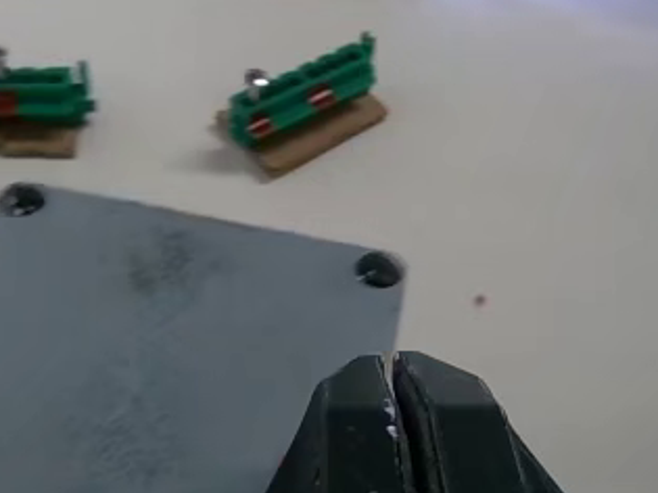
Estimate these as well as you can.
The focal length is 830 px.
How far is pixel (203, 155) from me, looking through this camera? A rough figure will do. Tell me briefly.
=> It's roughly 24 centimetres from the lens.
What distance is pixel (24, 230) from the camera at? A rough figure will do. Tell me briefly.
=> It's 13 centimetres away.
Can you measure pixel (24, 230) to pixel (203, 155)? A rough figure will do. Tell me briefly.
=> Somewhere around 11 centimetres.
What distance is pixel (322, 174) from the camera at? A rough figure will do. Tell me briefly.
=> The depth is 23 centimetres.
Please tell me the depth of pixel (372, 303) as seen from the camera. A rough figure will do. Tell me briefly.
=> Roughly 13 centimetres from the viewpoint.
Could you work out the distance between pixel (372, 303) and pixel (36, 149)? A rough figure will do. Tell me briefly.
=> Just about 14 centimetres.
